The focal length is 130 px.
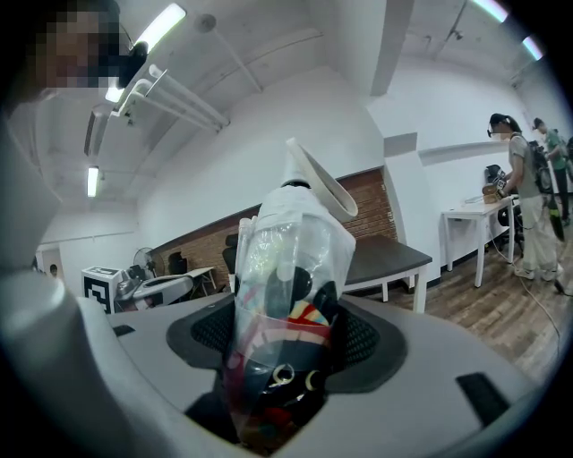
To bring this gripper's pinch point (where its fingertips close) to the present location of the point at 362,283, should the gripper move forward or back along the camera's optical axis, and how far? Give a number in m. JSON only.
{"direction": "forward", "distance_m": 0.489}

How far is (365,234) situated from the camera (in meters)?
1.386

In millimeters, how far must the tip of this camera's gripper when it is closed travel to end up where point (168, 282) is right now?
190

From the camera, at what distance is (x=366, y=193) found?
135.0 centimetres

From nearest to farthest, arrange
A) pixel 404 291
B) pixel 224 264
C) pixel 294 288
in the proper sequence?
pixel 294 288 < pixel 404 291 < pixel 224 264

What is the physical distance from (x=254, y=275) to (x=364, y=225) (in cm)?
159.8

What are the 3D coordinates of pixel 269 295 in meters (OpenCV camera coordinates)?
(-0.008, 0.034, 0.064)

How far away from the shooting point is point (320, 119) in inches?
50.74

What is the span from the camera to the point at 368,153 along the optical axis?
1178 mm

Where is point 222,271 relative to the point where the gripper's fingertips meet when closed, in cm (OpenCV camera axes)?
(-105.2, 68.7, 199.5)

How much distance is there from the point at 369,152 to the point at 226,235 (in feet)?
7.160

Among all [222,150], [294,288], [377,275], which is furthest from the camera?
[222,150]

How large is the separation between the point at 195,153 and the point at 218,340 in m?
2.760

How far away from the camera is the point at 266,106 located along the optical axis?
1.483m

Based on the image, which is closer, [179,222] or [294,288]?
[294,288]

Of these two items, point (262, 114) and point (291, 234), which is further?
point (262, 114)

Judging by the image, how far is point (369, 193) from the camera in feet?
4.401

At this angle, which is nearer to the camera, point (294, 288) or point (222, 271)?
point (294, 288)

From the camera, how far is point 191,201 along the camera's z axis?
202.7 centimetres

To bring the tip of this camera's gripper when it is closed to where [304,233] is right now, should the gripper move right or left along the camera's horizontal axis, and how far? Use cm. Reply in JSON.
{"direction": "right", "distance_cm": 1.7}

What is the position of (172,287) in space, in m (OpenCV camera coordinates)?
(-0.173, 0.092, 0.161)

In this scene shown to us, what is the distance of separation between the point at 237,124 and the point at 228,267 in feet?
6.533

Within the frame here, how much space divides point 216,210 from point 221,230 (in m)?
0.340

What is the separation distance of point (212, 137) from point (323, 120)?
1710mm

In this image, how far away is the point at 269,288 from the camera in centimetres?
6.4

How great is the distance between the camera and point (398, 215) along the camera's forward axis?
1.146 metres

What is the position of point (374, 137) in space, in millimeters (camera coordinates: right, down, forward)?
(903, -916, 1067)
